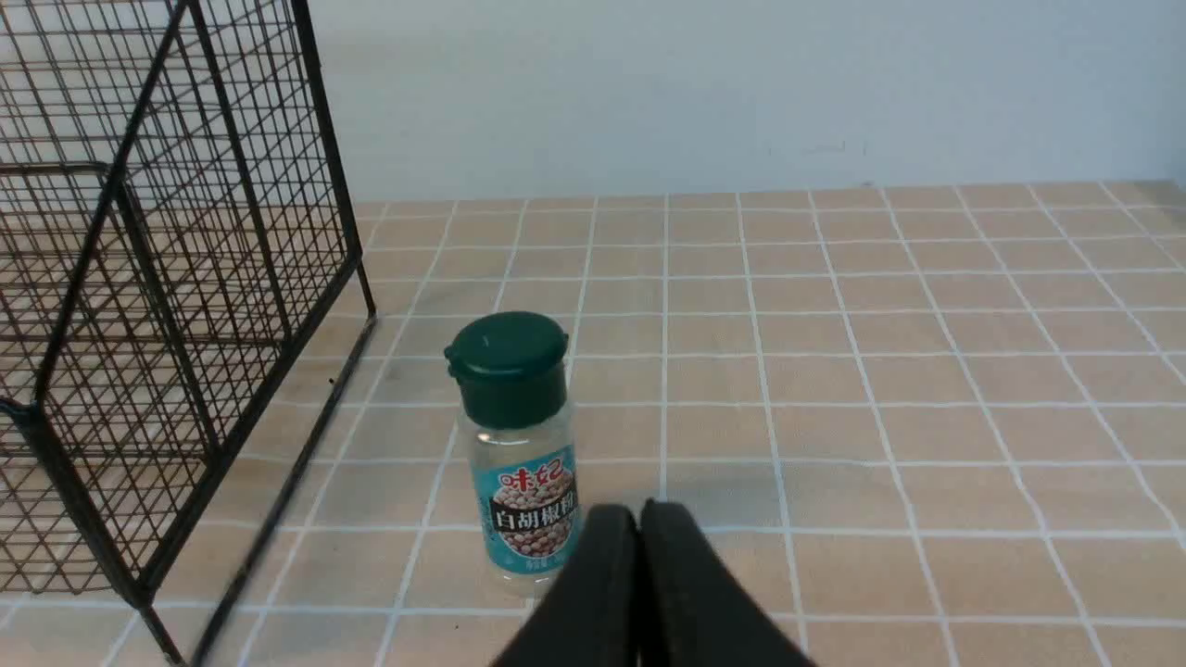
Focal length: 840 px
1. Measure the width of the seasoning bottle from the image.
Approx. 1.4 in
